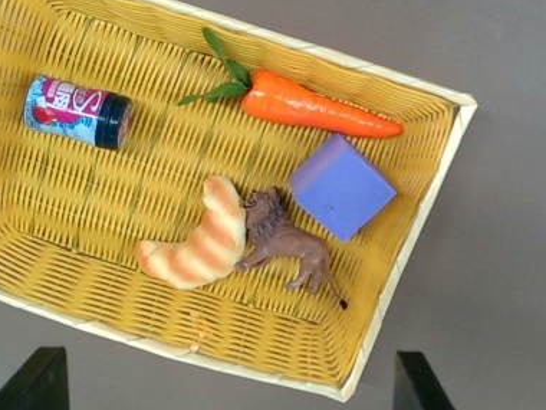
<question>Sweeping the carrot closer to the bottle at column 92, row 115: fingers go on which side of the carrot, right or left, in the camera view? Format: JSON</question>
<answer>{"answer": "right"}</answer>
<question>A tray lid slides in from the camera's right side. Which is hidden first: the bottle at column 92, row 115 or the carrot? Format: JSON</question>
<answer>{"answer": "the carrot"}</answer>
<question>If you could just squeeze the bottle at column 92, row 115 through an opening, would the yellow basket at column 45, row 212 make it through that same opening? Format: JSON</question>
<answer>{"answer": "no"}</answer>
